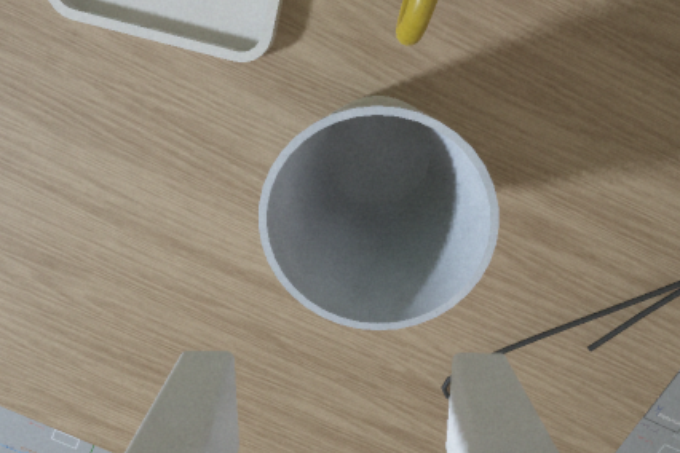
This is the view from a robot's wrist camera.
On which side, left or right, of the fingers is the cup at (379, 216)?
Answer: right
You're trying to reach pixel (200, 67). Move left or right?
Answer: left
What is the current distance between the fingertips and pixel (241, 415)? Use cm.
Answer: 27.6cm
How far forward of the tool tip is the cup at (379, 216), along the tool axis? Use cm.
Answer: 18.4cm
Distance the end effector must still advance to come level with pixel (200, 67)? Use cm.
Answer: 20.7cm
